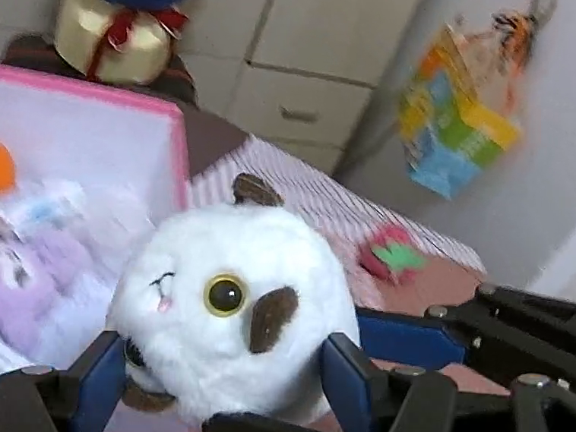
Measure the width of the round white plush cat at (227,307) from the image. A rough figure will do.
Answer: 69 mm
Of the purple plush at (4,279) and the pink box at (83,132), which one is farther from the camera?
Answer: The pink box
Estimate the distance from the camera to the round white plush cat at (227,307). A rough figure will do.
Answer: 143 mm
